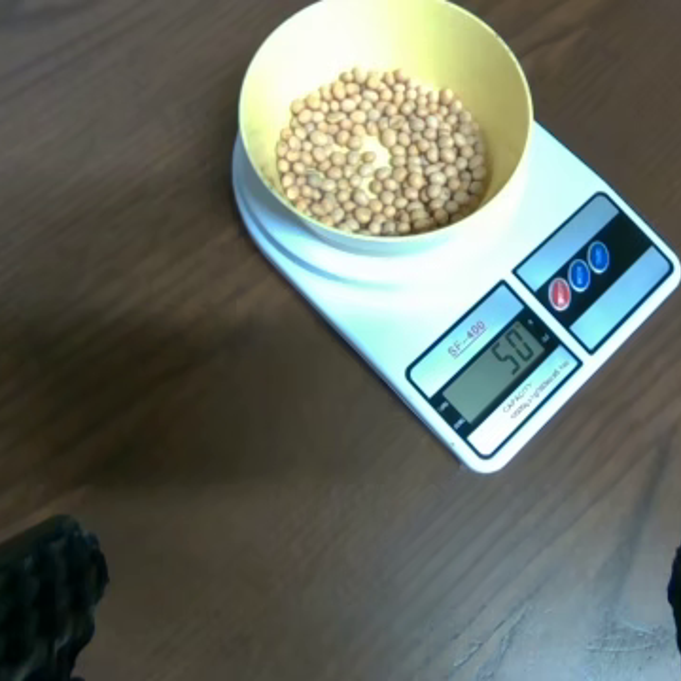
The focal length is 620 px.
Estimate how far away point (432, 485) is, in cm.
28.4
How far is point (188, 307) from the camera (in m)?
0.305
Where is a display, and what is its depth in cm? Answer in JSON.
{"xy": [507, 358], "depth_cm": 28.6}
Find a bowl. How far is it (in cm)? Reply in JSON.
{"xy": [422, 36], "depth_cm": 28.8}
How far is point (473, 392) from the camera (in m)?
0.280
